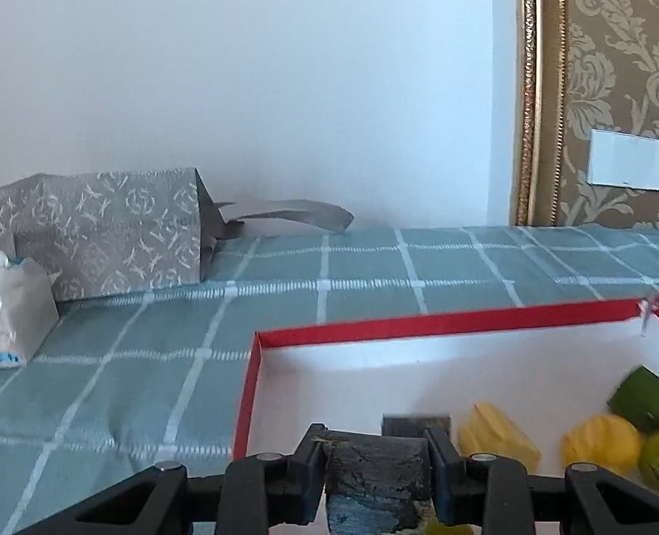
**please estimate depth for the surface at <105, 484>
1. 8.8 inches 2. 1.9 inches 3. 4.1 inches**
1. 8.8 inches

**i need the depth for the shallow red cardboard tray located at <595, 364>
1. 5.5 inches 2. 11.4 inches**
2. 11.4 inches

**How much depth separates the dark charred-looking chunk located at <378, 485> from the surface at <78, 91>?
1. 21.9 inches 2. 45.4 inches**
1. 21.9 inches

